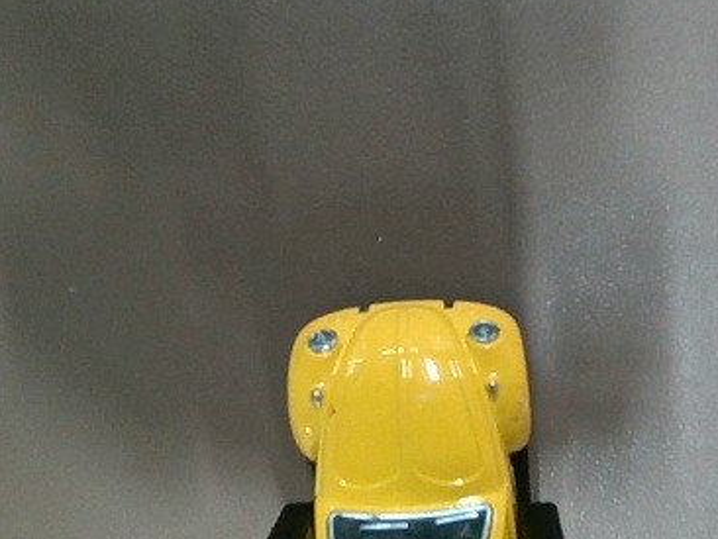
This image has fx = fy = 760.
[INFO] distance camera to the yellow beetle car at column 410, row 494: 5.1 inches.
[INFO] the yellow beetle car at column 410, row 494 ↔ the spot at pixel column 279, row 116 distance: 3.2 inches.
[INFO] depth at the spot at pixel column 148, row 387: 6.9 inches.
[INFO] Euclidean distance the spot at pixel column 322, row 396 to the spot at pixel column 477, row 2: 3.3 inches.
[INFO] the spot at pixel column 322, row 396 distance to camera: 5.6 inches.
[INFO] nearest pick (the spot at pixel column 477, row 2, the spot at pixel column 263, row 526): The spot at pixel column 477, row 2.
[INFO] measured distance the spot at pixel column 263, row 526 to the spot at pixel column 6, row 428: 2.4 inches.
